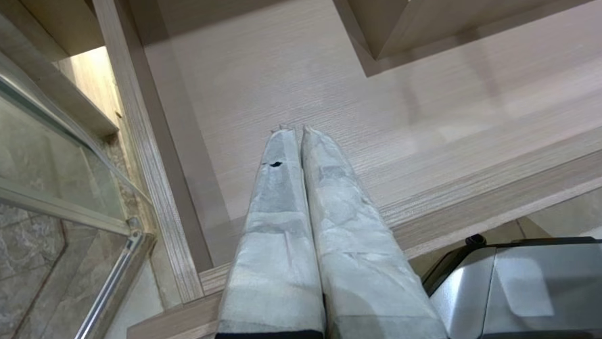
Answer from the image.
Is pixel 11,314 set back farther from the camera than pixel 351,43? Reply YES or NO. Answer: YES
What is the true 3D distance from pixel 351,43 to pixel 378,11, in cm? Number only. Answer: 6.3
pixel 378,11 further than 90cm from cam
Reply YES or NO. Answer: NO
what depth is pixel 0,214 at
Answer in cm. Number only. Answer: 65.5
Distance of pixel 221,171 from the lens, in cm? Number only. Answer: 47.1
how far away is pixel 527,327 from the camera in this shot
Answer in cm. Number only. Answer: 47.6
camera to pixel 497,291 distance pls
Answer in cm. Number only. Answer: 48.1
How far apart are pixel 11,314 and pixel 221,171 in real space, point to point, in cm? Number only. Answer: 43.7
